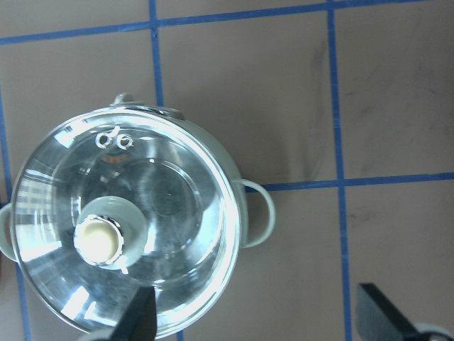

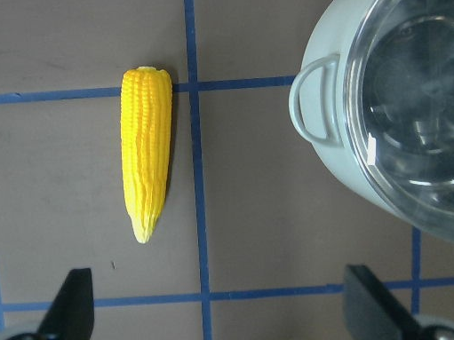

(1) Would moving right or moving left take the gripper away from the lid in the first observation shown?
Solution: Right
